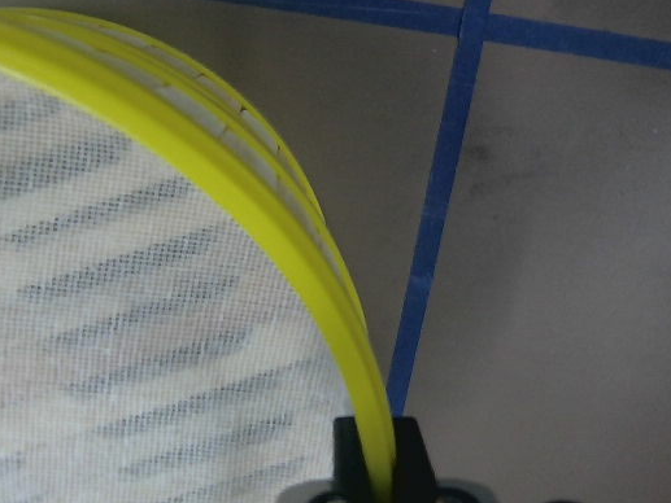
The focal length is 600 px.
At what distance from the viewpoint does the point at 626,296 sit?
262mm

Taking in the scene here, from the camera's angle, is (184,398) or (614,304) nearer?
(184,398)

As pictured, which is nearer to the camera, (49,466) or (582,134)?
(49,466)

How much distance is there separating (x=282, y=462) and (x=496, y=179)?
0.139 metres

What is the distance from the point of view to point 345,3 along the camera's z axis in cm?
21.4

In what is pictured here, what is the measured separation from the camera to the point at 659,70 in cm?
22.9

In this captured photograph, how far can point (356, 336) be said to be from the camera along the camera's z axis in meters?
0.123

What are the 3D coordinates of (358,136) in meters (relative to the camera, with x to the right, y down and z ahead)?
(0.009, -0.045, 0.231)

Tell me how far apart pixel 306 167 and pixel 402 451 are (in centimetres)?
12.6

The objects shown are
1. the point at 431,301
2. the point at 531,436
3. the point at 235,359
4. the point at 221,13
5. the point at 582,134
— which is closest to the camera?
the point at 235,359

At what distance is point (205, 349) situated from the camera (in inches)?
6.15

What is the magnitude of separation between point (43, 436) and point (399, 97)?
0.163 m

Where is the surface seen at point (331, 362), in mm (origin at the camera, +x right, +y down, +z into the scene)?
(-1, 28, 151)

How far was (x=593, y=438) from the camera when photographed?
28.7cm

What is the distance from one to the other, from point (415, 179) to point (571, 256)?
7.6 centimetres

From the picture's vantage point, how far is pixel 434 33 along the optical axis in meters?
0.220

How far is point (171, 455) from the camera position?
0.166 m

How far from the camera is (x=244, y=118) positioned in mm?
162

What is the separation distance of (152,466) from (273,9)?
0.513 feet

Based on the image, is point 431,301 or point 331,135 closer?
point 331,135

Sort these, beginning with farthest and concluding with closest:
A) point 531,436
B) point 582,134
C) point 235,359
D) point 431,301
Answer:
point 531,436 → point 431,301 → point 582,134 → point 235,359

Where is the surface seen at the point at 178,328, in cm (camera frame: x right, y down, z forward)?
(-4.0, 2.0, 15.4)

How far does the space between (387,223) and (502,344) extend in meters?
0.077
